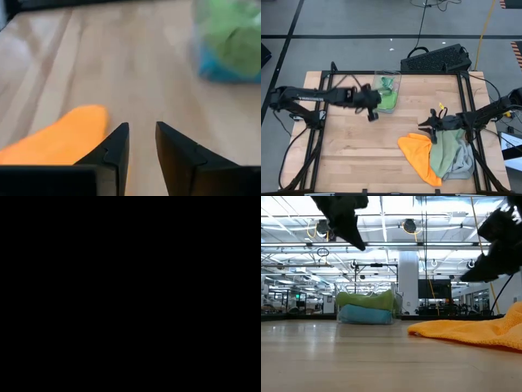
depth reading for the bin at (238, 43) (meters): 0.226
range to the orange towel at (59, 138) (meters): 0.209
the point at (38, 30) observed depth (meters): 0.453
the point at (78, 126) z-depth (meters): 0.220
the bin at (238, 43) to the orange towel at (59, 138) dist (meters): 0.253
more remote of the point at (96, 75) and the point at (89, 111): point at (96, 75)
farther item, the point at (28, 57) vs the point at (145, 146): point at (28, 57)
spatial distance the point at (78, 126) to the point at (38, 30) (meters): 0.363
